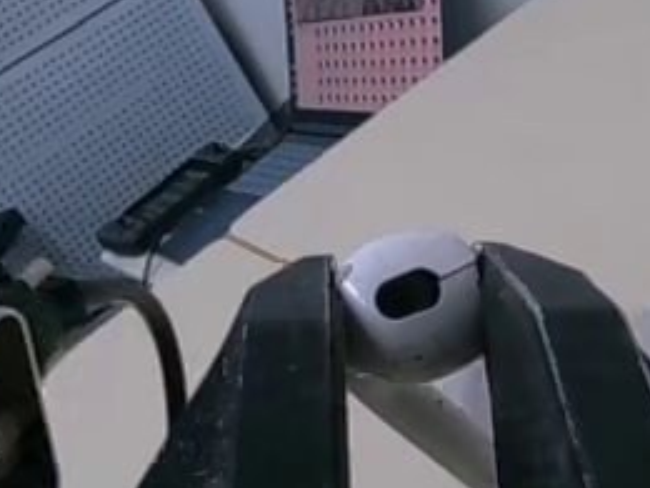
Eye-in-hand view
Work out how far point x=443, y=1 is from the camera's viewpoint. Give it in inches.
36.6 inches
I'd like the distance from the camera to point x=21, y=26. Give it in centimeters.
130.4 centimeters
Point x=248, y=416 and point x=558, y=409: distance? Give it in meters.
0.023 meters
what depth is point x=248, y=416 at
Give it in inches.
2.8 inches
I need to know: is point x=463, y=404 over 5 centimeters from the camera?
Yes
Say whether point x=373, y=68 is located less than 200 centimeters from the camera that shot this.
Yes
